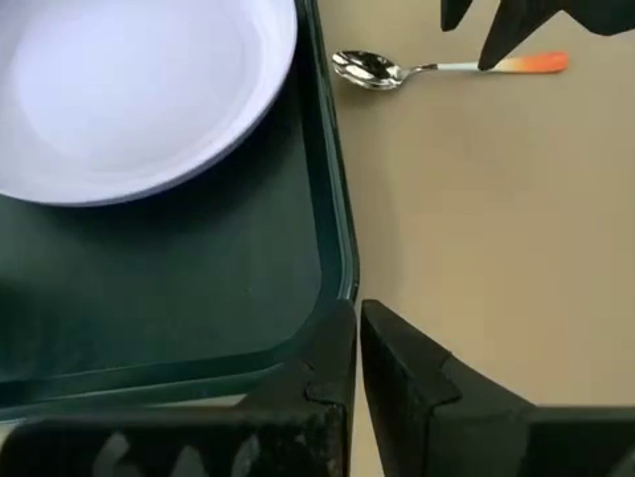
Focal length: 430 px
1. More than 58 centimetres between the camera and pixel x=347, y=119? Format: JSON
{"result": false}
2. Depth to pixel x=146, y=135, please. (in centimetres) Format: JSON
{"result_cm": 28.7}
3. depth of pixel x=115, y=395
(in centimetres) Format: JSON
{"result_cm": 23.5}
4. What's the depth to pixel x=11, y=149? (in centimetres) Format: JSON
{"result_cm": 27.5}
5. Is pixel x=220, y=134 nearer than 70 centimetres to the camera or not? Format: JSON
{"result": true}
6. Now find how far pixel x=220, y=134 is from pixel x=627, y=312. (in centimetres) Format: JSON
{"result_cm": 28.1}
